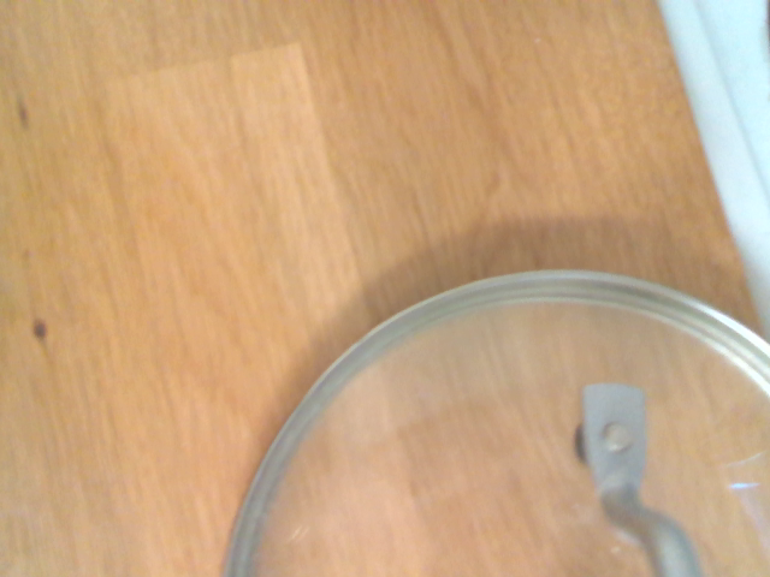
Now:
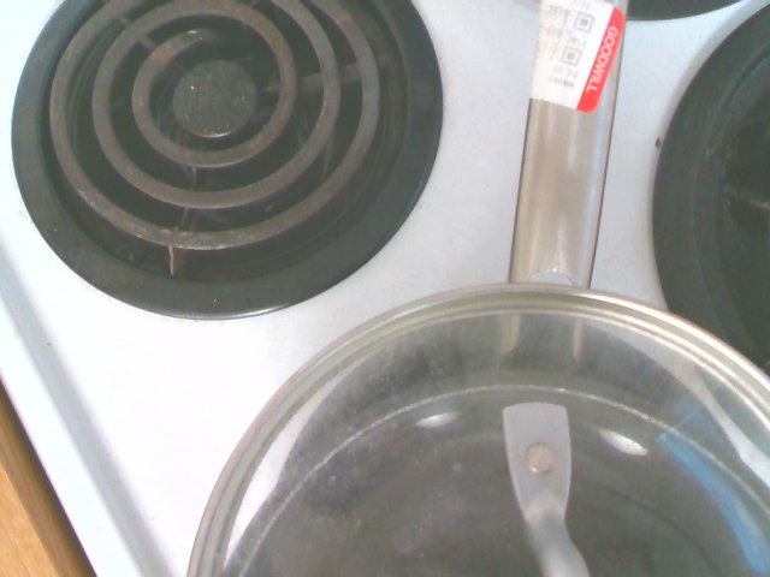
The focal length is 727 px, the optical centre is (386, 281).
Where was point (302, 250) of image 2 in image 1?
out of view
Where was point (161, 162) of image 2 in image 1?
out of view
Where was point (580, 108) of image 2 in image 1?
out of view
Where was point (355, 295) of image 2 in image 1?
out of view
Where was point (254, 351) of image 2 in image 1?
out of view
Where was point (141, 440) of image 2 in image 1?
out of view
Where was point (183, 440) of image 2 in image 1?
out of view
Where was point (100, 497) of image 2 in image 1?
out of view
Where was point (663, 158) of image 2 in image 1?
out of view
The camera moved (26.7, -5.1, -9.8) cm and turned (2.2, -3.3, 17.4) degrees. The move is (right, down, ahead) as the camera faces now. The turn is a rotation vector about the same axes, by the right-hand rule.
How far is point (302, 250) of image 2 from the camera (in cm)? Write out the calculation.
Same point in image 1: out of view, so can't triangulate
Depth by eye ≈ 31.0 cm
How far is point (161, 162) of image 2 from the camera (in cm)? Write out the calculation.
Same point in image 1: out of view, so can't triangulate
Depth by eye ≈ 31.7 cm
